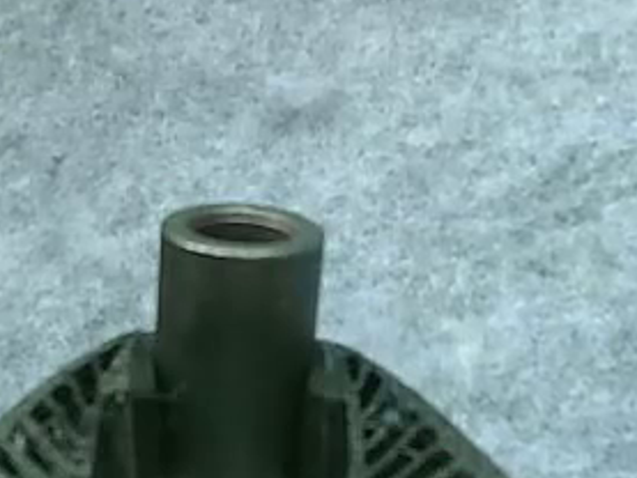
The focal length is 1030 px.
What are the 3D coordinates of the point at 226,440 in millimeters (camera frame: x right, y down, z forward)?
(-10, 22, 116)

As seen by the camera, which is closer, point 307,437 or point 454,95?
point 307,437

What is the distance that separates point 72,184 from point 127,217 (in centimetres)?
1.6

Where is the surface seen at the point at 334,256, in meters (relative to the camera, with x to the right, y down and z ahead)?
(0.003, 0.003, 0.193)

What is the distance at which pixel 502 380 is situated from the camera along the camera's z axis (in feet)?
0.585

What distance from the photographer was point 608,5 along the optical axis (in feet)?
0.648

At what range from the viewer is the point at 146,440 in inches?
4.54

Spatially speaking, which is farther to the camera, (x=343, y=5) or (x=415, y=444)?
(x=343, y=5)

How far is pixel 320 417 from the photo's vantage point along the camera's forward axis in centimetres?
11.6

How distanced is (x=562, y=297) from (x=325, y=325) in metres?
0.042

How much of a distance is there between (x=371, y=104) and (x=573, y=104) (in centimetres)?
3.8

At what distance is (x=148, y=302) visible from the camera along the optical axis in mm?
200

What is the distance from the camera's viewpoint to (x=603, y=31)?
0.196 meters

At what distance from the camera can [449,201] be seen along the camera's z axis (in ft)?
0.629

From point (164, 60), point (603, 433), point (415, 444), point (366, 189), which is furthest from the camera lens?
point (164, 60)

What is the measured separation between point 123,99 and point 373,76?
5.4 cm

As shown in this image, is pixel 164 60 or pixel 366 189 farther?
pixel 164 60

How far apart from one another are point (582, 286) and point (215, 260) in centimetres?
9.0

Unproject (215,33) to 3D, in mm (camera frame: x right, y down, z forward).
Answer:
(-22, -44, 218)

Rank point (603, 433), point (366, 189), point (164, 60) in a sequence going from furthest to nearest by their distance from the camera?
point (164, 60)
point (366, 189)
point (603, 433)

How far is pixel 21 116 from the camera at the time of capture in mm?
223

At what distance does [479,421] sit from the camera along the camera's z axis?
17.7 cm
